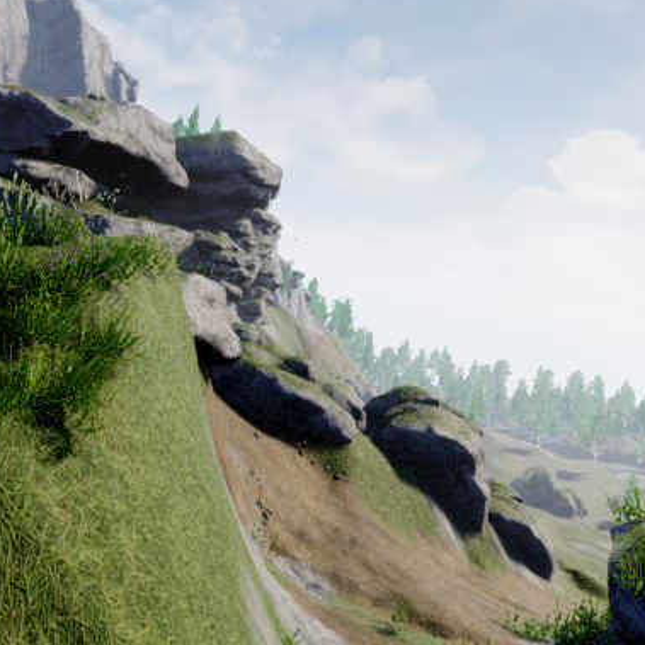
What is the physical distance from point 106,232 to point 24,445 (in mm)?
49256

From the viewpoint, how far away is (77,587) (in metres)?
4.63

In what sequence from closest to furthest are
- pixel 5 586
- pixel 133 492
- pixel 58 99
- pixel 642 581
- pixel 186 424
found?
1. pixel 5 586
2. pixel 133 492
3. pixel 186 424
4. pixel 642 581
5. pixel 58 99

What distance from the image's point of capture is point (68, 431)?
541 cm

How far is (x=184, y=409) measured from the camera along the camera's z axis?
9.32 m

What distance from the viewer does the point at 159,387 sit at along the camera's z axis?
27.0ft

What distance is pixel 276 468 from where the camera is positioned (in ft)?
69.2

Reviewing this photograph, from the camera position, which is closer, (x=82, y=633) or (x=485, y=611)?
(x=82, y=633)

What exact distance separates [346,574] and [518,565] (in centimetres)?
1534

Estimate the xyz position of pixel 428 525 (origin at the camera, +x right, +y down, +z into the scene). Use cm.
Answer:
(418, 822, 2527)

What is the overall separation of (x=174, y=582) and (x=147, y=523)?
63 cm

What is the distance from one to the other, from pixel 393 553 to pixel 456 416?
35.2 ft

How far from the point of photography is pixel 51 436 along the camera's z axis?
17.0ft

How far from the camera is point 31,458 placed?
4.85 meters

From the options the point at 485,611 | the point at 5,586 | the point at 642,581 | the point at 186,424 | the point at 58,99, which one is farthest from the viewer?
the point at 58,99

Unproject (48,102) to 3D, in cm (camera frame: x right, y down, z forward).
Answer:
(-2569, -2047, 4576)

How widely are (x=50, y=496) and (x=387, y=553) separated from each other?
16.5 metres

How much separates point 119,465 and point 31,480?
1271 millimetres

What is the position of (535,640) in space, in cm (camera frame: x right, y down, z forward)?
(537, 810, 1664)

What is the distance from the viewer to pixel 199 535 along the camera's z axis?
7368 mm

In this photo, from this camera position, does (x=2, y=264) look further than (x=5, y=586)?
Yes

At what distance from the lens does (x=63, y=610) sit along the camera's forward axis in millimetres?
4512

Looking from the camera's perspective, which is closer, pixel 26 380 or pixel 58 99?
pixel 26 380
